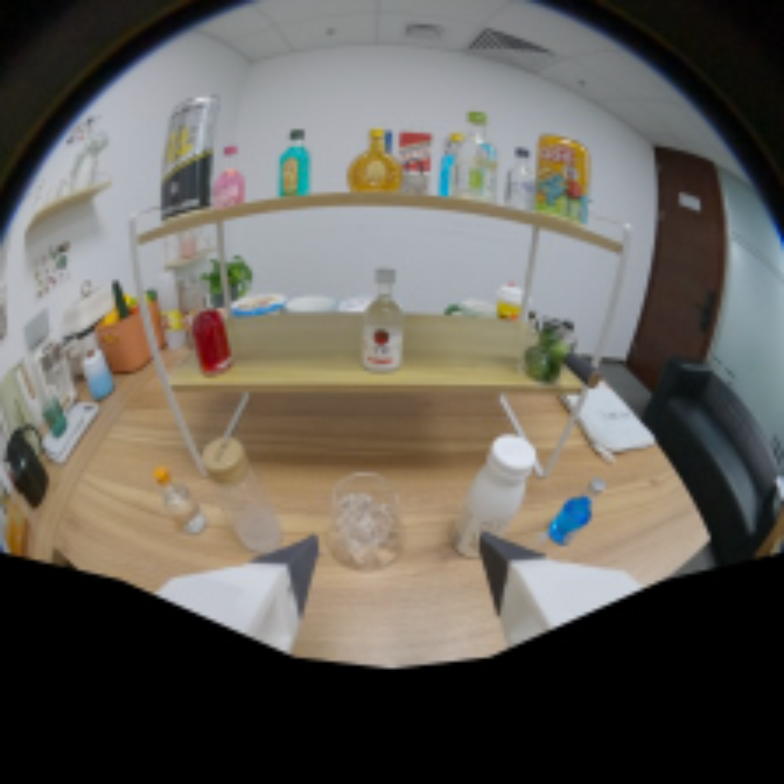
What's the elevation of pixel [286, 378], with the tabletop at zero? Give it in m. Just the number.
0.160
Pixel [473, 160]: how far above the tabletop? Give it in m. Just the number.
0.370
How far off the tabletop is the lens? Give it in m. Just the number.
0.313
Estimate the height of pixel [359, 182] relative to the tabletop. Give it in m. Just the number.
0.352
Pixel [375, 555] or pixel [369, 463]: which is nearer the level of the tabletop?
pixel [369, 463]
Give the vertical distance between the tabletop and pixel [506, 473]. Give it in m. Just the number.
0.141
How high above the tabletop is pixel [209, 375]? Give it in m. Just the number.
0.161
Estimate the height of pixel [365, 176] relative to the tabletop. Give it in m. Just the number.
0.361
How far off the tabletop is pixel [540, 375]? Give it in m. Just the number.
0.171
